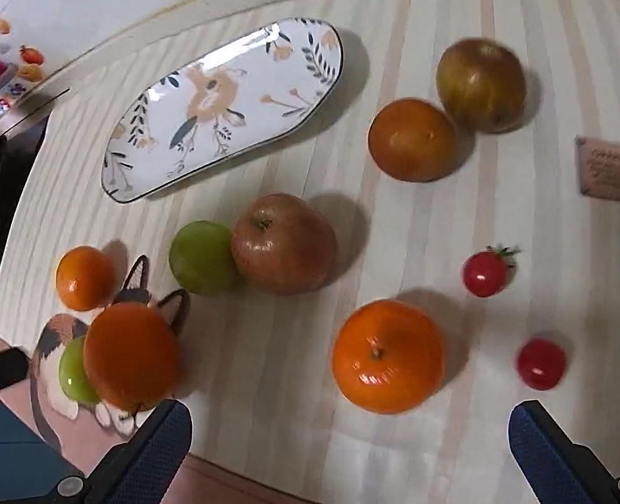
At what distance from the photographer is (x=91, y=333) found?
0.802 ft

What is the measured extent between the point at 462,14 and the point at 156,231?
1.126 ft

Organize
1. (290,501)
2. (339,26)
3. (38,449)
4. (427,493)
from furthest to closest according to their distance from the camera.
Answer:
(38,449), (339,26), (290,501), (427,493)

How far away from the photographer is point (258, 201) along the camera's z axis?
0.750 feet

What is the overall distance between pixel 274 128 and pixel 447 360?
8.67 inches

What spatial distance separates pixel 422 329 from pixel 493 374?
5.8 centimetres

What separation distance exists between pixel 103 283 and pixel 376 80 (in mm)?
298

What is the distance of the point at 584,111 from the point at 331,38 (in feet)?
0.687

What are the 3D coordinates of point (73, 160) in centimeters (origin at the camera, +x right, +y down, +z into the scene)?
(-34.3, -13.9, 47.8)

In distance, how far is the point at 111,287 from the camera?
1.116 ft

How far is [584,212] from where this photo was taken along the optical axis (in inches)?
7.89

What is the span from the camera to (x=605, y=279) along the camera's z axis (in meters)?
0.183

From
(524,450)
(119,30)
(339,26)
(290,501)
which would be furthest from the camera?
(119,30)

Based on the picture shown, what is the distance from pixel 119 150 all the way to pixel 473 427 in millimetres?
419

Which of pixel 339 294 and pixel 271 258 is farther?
pixel 339 294

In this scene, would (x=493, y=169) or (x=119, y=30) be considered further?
(x=119, y=30)

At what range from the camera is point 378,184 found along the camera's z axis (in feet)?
0.866

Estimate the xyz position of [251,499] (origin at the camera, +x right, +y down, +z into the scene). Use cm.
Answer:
(-4.4, 16.8, 22.7)

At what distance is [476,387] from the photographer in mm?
197

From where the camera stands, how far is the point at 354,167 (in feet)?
0.905

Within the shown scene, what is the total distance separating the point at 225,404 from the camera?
0.258m

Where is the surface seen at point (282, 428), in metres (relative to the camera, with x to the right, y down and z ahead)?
(-0.020, 0.114, 0.235)

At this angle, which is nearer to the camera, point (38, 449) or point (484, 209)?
point (484, 209)
